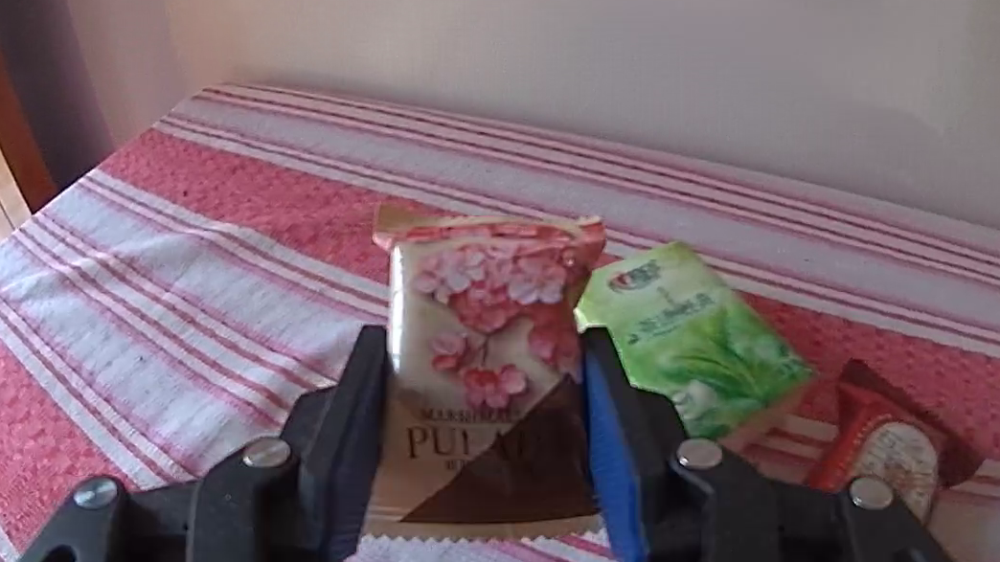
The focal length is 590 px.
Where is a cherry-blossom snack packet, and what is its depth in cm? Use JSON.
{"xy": [487, 399], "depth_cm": 10.3}
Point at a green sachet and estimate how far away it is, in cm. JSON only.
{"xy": [689, 338], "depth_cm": 15.9}
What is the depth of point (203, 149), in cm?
32.0
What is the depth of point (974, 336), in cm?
17.3
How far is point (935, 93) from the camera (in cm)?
21.7
